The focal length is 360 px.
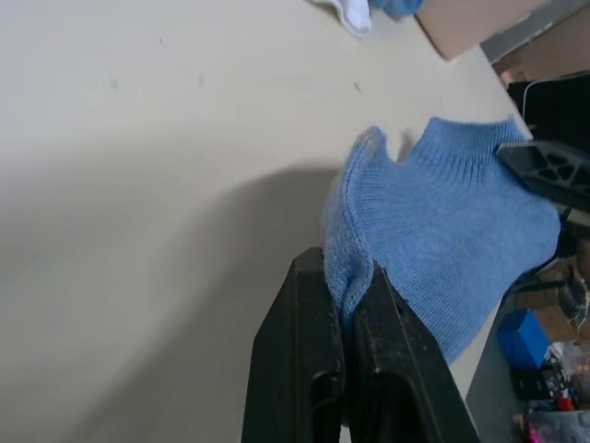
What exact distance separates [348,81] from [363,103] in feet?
0.051

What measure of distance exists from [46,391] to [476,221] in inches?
6.58

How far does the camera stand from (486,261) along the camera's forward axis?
15.4cm

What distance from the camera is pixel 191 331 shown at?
90 mm

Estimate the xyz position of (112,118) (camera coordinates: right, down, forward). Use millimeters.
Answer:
(-51, -28, 101)

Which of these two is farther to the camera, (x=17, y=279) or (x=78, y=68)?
(x=78, y=68)

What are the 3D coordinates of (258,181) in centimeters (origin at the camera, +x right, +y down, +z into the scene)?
(-1.4, -1.4, 12.8)

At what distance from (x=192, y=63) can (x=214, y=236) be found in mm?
67

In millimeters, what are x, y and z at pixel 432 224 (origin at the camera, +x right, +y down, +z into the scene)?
(56, 2, 151)

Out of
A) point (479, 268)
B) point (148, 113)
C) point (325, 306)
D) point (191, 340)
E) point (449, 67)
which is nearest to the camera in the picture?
point (325, 306)

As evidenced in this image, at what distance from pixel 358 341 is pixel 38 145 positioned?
0.084 meters

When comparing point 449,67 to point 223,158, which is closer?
point 223,158

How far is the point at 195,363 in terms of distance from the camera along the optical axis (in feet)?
0.286

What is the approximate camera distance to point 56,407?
2.68 inches

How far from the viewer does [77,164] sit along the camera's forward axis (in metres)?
0.090

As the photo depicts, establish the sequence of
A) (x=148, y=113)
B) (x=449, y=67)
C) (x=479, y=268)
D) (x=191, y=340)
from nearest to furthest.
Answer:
(x=191, y=340) < (x=148, y=113) < (x=479, y=268) < (x=449, y=67)

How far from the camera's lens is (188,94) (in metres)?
0.123

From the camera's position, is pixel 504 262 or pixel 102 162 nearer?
pixel 102 162

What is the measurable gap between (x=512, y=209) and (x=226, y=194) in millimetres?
145

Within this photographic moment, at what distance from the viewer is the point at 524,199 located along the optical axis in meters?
0.186

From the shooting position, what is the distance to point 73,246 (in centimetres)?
8.2

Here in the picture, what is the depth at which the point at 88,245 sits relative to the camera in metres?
0.084

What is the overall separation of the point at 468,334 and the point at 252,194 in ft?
0.289
